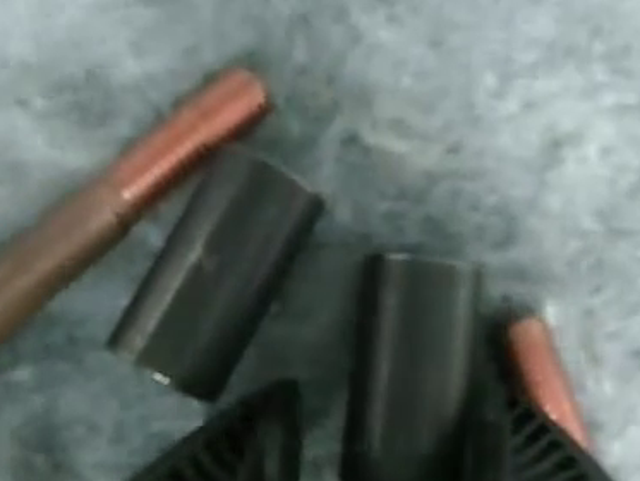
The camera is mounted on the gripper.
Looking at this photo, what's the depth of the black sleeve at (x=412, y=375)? Depth: 109mm.
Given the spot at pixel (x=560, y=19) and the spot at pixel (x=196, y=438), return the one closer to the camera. The nearer one is the spot at pixel (x=196, y=438).
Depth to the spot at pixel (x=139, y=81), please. Approximately 121mm.
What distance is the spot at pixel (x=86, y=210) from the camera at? 112mm or so.
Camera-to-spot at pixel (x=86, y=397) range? About 114mm.
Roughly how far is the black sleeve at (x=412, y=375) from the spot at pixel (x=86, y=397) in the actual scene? approx 48mm
